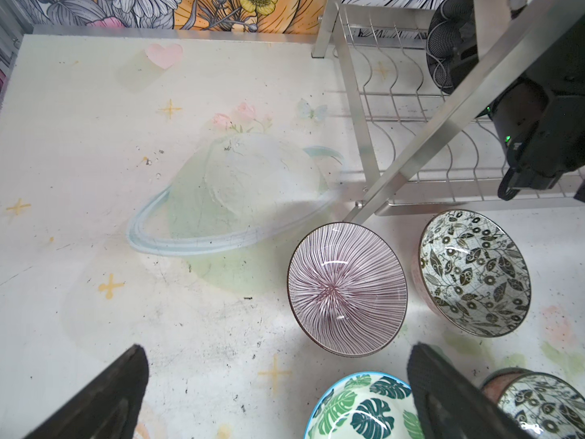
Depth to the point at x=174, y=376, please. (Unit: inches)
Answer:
~10.1 in
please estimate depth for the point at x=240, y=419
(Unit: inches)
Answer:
~10.1 in
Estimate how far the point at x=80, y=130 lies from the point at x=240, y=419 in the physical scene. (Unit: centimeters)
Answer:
~35.7 cm
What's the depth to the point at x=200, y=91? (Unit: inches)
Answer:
~14.4 in
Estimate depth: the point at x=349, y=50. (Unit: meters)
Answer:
~0.340 m
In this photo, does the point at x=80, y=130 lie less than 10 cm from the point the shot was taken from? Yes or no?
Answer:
No
